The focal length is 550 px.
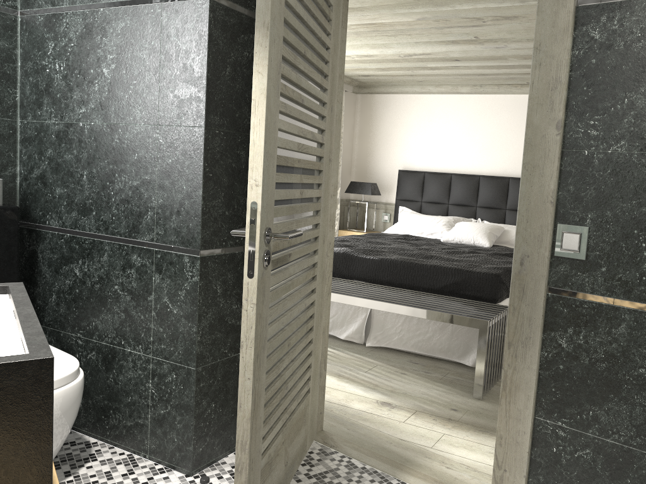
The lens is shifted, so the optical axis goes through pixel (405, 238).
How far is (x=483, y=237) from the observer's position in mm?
6324

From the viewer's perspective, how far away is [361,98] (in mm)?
8079

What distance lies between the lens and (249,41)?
2619 millimetres

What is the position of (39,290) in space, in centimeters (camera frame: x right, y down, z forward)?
(-199, 28, 299)

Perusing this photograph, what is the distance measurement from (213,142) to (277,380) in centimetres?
109

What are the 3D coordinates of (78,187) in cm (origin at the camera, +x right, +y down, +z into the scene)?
(-167, -26, 281)

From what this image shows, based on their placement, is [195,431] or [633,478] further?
[195,431]

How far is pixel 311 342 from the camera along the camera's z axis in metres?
2.83

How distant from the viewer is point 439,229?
273 inches

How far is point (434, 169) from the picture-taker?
765 cm

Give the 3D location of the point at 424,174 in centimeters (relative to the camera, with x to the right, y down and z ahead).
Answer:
(26, -88, 762)

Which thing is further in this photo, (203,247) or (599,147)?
(203,247)

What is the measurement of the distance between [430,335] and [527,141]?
8.70 feet

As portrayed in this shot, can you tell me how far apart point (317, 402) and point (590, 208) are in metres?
1.83

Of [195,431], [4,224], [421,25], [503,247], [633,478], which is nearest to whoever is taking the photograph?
[633,478]

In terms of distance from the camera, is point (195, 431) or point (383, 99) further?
point (383, 99)

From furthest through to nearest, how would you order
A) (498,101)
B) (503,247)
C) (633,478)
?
(498,101)
(503,247)
(633,478)

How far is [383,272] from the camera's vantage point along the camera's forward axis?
15.7 feet

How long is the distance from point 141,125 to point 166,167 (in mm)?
253

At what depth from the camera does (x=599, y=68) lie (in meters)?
2.08

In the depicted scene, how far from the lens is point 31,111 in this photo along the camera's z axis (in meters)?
2.94

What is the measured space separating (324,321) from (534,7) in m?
2.73

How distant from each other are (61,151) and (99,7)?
75cm
